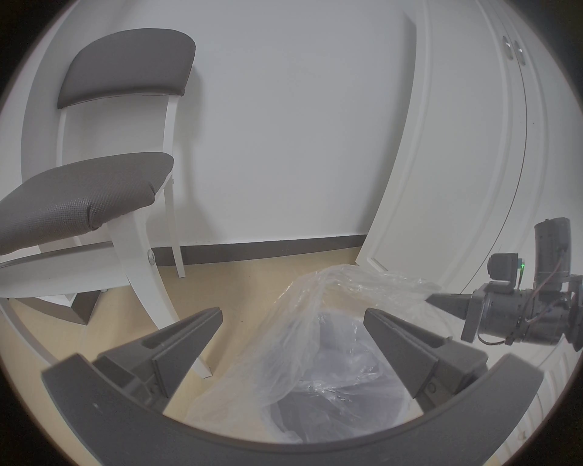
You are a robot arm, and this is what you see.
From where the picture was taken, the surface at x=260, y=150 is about 48.4 cm away.
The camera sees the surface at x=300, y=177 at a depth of 59.1 cm.
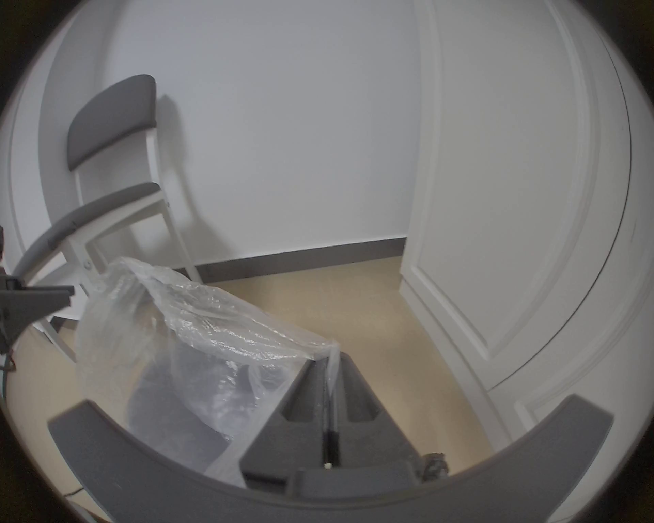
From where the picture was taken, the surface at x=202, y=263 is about 60.5 cm away.
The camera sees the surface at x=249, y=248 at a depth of 61.7 cm.
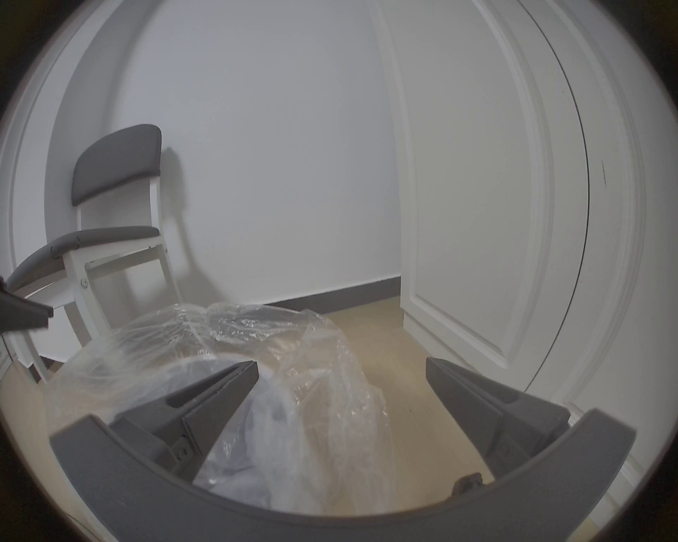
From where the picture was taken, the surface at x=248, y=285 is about 60.1 cm away.
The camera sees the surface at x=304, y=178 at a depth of 55.1 cm.
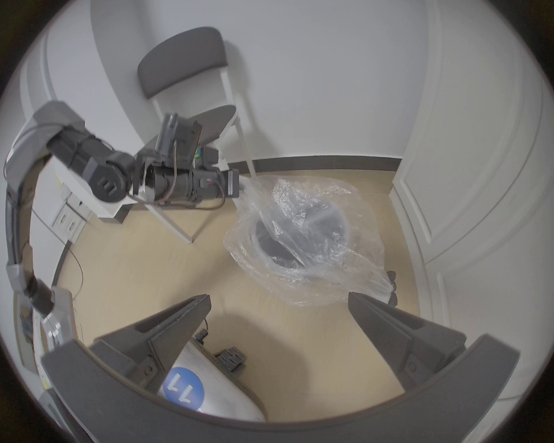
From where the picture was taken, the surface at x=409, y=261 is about 45.2 cm away.
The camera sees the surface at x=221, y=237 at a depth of 65.2 cm.
